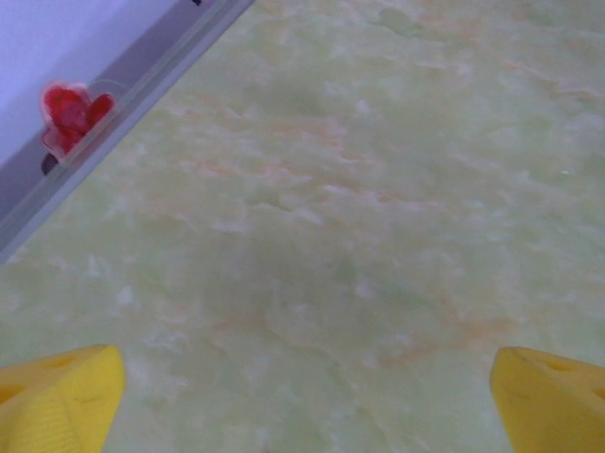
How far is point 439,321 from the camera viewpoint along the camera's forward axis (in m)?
0.199

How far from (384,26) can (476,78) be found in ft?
0.282

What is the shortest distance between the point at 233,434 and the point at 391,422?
0.077 m

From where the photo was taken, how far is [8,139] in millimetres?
260

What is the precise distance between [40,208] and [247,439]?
19.1cm

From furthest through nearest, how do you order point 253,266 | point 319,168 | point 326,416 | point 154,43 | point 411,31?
point 154,43 → point 411,31 → point 319,168 → point 253,266 → point 326,416

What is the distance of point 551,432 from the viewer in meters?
0.071

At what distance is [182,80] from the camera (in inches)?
10.89

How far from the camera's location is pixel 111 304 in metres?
0.205

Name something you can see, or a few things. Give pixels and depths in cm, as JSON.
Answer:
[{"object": "red flower", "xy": [74, 111], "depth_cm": 28.9}]

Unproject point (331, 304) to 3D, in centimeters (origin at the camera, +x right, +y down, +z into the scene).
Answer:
(1.6, 4.3, 20.4)

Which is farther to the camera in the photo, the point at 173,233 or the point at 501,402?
the point at 173,233

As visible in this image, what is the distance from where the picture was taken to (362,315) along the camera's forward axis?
0.201m

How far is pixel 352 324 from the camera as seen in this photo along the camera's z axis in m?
0.199

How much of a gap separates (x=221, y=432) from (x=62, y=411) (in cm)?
12.5

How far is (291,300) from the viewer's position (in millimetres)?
205

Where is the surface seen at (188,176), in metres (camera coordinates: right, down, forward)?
(-0.074, -0.033, 0.240)

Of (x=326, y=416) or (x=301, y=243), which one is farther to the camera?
(x=301, y=243)
